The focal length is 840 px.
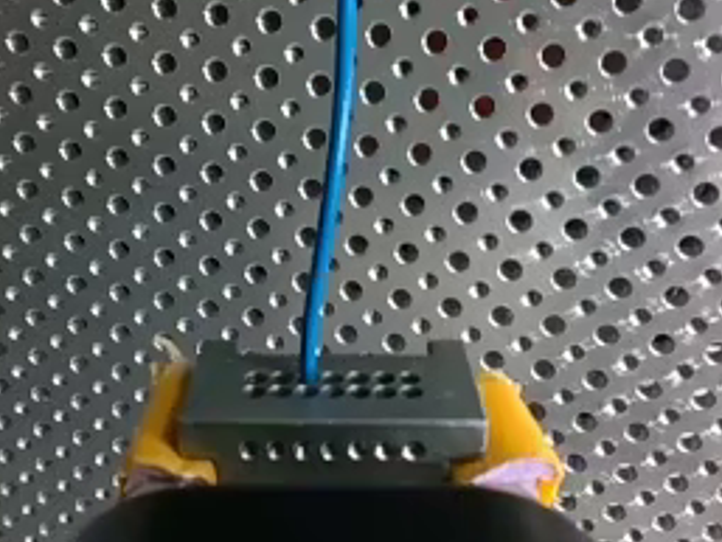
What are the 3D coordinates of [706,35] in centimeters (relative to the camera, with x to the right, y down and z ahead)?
(11.3, -7.7, 28.4)

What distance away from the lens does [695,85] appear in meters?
0.291

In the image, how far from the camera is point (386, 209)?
32.6cm

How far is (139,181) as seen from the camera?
340 mm

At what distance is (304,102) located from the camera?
0.314 meters

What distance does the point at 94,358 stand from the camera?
37.7 centimetres

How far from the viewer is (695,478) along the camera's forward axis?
0.349 metres

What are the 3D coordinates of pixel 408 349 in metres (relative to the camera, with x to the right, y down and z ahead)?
(0.020, 0.032, 0.348)

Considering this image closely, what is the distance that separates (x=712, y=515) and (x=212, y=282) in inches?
8.93

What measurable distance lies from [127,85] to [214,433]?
0.242 meters

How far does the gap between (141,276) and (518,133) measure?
0.548ft

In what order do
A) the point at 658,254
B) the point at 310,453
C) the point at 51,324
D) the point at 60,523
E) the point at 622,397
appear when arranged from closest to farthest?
the point at 310,453 → the point at 658,254 → the point at 622,397 → the point at 51,324 → the point at 60,523

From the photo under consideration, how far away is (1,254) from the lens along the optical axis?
0.363 metres

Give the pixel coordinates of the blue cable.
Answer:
(335, 167)

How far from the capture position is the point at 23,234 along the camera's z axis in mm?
358

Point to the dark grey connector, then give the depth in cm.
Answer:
(332, 408), 11.3 cm

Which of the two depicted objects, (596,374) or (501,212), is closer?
(501,212)

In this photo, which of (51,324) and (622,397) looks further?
(51,324)

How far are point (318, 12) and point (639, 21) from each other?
0.108 meters
